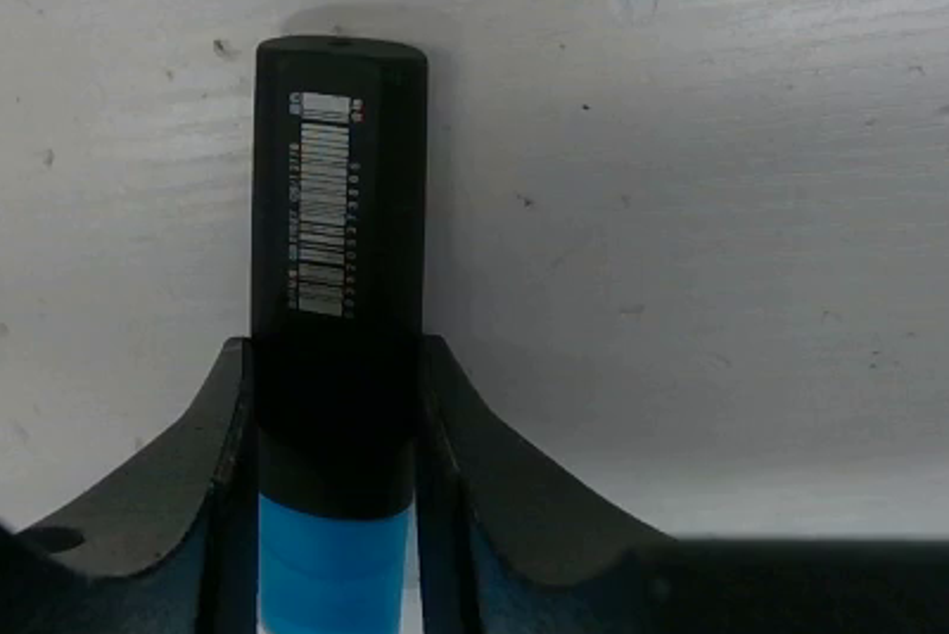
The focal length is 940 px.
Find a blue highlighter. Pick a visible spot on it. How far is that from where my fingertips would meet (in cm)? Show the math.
Where the fingertips would meet: pixel (346, 345), depth ≈ 14.9 cm
Blue highlighter: pixel (340, 117), depth ≈ 12.4 cm
Forward = object depth − fingertip depth = 12.4 − 14.9 = -2.5 cm
Right of the fingertips ≈ -0.1 cm
Down from the fingertips ≈ -3.3 cm
Total distance = √(forward² + right² + down²) = √((-2.5)² + (-0.1)² + (-3.3)²) = 4.1 cm
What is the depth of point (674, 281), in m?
0.137
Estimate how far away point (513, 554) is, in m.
0.074
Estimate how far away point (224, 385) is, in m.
0.127
